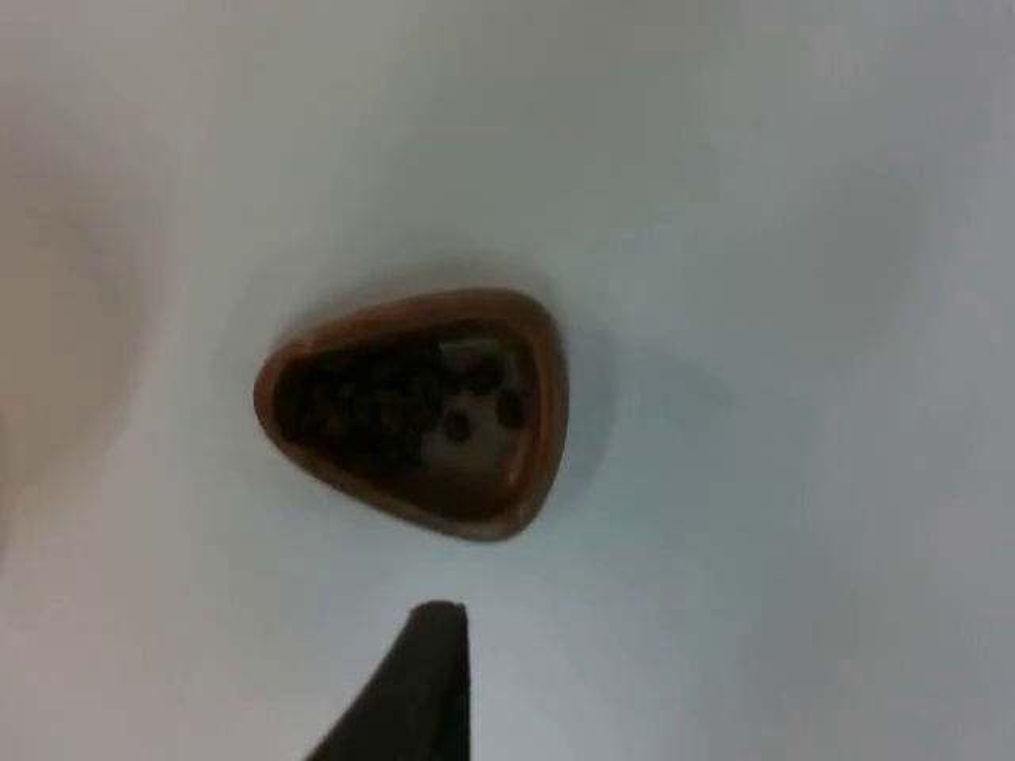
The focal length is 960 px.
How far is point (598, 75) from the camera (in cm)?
30.5
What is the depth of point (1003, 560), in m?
0.316
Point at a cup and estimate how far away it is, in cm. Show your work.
Position in the image: (421, 413)
Edge pixels: (256, 414), (566, 414)
Size in the image = 566 − 256 = 310 px
True size ≈ 9.6 cm
Distance = focal length × true size / size in the image = 960 × 9.6 / 310 = 29.7 cm
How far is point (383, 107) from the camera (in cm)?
30.6
